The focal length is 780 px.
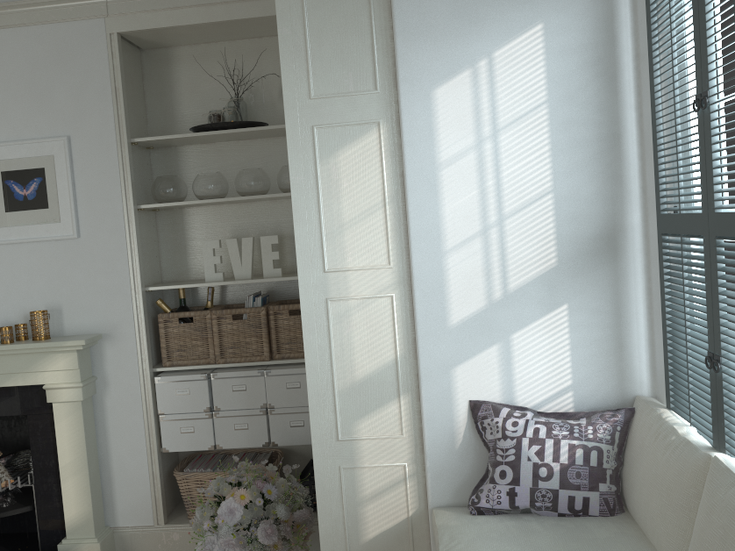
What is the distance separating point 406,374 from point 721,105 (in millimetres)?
1306

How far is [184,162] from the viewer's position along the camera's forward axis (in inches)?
162

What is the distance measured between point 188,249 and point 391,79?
1868 millimetres

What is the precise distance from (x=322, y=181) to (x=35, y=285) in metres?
1.88

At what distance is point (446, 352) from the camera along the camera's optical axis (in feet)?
8.88

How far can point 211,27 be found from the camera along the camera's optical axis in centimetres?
377

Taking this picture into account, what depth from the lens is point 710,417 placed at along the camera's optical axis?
211 centimetres

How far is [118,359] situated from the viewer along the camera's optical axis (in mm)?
3815

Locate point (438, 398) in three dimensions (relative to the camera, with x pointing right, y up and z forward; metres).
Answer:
(0.25, -0.43, 2.72)

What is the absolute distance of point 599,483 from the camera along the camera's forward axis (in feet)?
8.14

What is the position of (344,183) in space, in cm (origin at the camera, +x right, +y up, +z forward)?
(-8, 32, 273)

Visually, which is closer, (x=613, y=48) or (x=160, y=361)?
(x=613, y=48)

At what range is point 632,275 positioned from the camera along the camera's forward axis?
265cm

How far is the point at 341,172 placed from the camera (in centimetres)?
272

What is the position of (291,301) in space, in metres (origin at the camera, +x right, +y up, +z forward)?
(-0.40, -0.14, 4.08)

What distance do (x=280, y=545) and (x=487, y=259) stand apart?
1552mm

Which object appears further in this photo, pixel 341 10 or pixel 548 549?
pixel 341 10

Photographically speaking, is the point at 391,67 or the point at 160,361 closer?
the point at 391,67

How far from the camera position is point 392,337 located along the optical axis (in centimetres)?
275

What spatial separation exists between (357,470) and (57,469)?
1.78m

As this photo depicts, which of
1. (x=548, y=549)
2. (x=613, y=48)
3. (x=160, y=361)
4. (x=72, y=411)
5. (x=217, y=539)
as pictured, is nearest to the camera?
(x=548, y=549)

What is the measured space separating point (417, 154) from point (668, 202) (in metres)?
0.81

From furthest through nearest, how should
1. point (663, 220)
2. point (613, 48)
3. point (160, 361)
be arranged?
point (160, 361)
point (613, 48)
point (663, 220)
